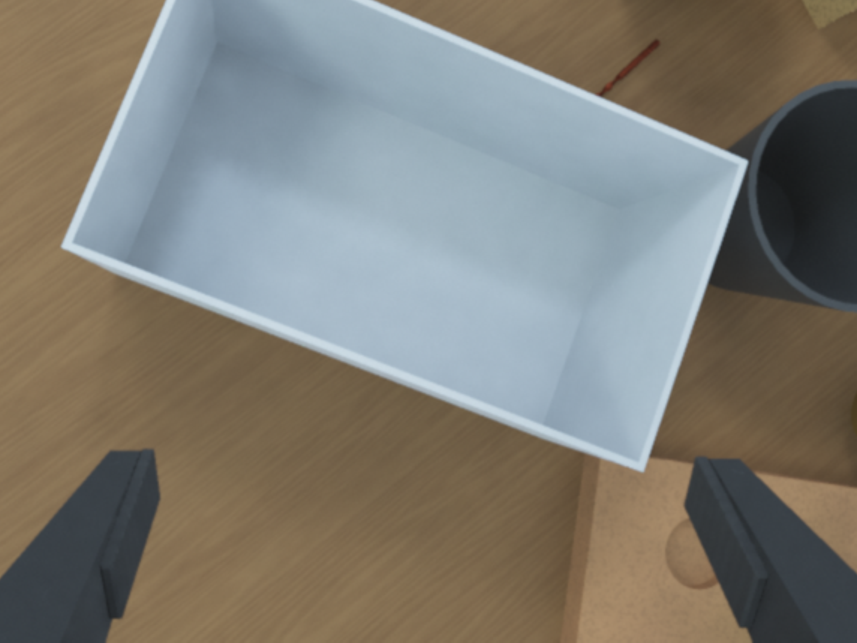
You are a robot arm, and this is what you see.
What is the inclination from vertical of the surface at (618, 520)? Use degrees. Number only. 90
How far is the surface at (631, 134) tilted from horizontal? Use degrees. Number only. 90
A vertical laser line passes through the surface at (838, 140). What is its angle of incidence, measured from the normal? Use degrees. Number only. 81
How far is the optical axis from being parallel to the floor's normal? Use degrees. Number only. 11
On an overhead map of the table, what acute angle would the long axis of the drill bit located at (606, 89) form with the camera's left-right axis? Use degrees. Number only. 43
